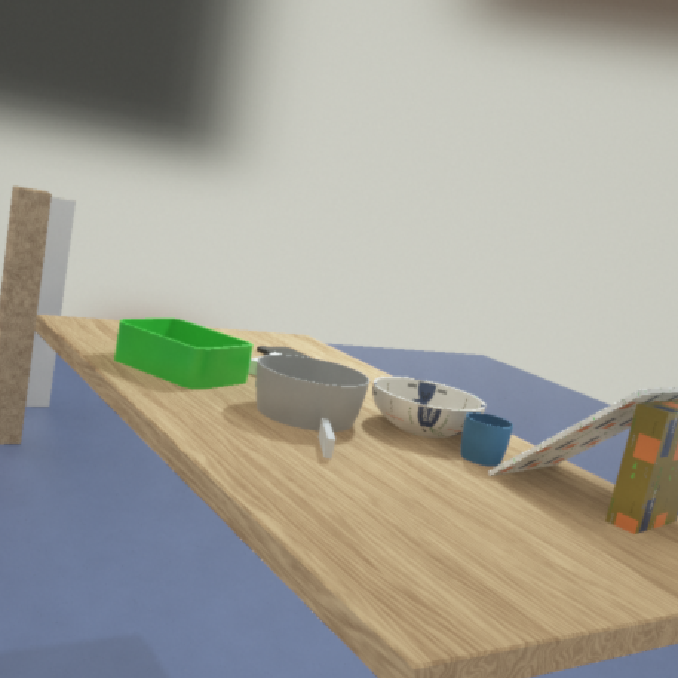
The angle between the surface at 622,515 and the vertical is 0°.
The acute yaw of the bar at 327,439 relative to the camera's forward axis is 8°.
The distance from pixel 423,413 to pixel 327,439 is 16.4 centimetres.
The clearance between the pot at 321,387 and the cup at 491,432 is 12.4 centimetres.
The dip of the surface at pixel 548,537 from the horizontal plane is 0°.
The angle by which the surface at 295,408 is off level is 79°.
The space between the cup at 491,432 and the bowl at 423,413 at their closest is 0.7 centimetres.
